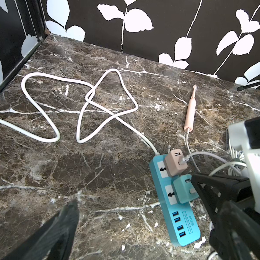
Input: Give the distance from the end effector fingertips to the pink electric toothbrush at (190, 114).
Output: 39.5 centimetres
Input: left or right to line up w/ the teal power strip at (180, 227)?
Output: right
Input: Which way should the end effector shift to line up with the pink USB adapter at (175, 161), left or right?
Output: right
